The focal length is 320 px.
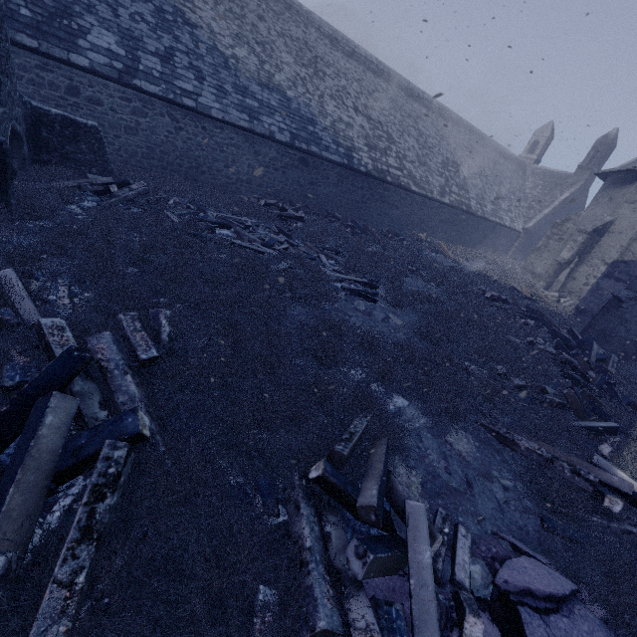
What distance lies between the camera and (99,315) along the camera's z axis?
418 centimetres

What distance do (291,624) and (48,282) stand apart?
5202 millimetres

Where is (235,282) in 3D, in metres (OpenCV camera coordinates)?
(-1.64, -0.72, 6.29)

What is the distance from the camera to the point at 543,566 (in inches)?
122

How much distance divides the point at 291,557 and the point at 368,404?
7.45ft

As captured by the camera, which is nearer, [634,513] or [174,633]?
[174,633]

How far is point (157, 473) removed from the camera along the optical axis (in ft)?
8.45

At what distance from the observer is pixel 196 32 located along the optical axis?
1205 centimetres

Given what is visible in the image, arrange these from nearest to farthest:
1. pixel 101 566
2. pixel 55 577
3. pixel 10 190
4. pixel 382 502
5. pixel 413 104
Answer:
pixel 55 577 → pixel 101 566 → pixel 382 502 → pixel 10 190 → pixel 413 104

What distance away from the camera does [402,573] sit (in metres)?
2.77

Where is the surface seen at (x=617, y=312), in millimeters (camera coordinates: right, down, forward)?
(9992, -216, 10641)

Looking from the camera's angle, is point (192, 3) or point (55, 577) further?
point (192, 3)

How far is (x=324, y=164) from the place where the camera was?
49.8 feet

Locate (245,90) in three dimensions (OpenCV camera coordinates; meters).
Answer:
(-2.95, -9.21, 12.84)

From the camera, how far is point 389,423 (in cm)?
425

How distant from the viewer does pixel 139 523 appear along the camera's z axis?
2287 mm

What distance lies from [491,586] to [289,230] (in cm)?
1089

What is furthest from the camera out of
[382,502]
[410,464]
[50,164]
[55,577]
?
[50,164]

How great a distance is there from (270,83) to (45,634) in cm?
1693

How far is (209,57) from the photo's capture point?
1215 cm

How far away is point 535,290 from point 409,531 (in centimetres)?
1911

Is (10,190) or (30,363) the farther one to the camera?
(10,190)

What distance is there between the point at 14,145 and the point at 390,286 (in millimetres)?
9967
